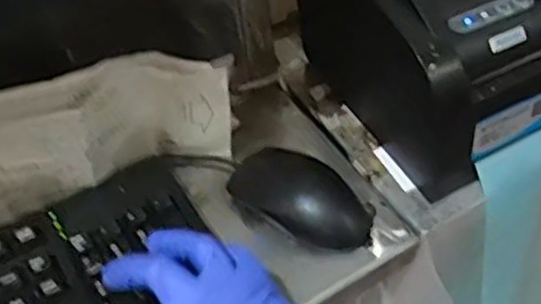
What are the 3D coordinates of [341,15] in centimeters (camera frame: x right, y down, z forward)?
(5.6, -10.8, 54.4)

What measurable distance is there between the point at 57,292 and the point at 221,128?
0.160 m

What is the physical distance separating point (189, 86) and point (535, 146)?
0.277 m

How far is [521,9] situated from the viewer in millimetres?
478

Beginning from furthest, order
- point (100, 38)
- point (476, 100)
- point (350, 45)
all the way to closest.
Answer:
point (100, 38) → point (350, 45) → point (476, 100)

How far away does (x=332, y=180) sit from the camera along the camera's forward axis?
53.2 centimetres

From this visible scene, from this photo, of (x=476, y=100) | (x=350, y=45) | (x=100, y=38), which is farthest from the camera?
(x=100, y=38)

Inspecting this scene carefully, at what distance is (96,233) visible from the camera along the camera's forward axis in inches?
20.07

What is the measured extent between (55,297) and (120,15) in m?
0.311

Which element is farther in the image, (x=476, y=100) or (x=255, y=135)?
(x=255, y=135)

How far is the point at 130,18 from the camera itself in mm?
702

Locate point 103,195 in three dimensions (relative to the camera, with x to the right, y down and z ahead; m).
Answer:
(-0.118, 0.030, 0.542)

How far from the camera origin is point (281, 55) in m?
0.663

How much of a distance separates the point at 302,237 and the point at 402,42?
0.158 metres

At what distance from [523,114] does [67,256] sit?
33.6 centimetres

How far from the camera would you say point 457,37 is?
1.531 ft

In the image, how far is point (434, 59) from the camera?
455mm

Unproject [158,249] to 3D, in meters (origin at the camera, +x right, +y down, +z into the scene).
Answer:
(-0.065, 0.057, 0.446)

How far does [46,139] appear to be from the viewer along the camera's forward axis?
496 millimetres

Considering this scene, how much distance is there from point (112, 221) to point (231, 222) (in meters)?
0.085

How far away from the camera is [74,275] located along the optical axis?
493 mm

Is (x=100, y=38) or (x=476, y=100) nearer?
(x=476, y=100)
